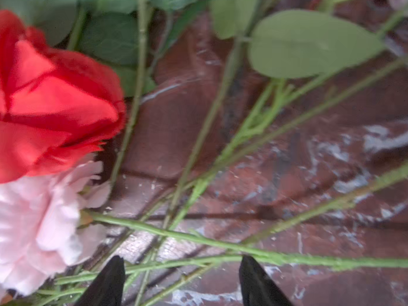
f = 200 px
[INFO] end effector tip to the pink bloom at column 27, row 223 distance: 79 millimetres
